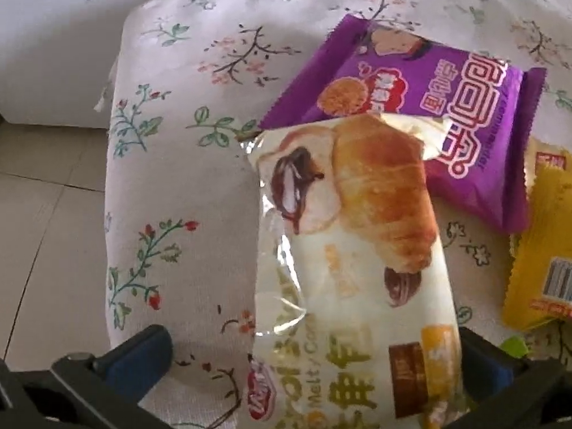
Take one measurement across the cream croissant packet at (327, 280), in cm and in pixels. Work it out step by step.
Physical size ~ 5.3 cm
Endpoints: (256, 279), (449, 282)
Size in pixels = sqrt((449 - 256)**2 + (282 - 279)**2) = 193 px
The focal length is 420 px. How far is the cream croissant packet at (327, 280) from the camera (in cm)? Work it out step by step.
Distance from the camera = focal length * physical size / size in pixels = 420 * 5.3 / 193 = 11.5 cm
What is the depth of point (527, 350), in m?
0.143
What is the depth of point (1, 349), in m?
0.400
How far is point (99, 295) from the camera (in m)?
0.437
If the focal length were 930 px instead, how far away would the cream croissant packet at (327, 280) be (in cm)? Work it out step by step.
Distance from the camera = focal length * physical size / size in pixels = 930 * 5.3 / 193 = 25.5 cm
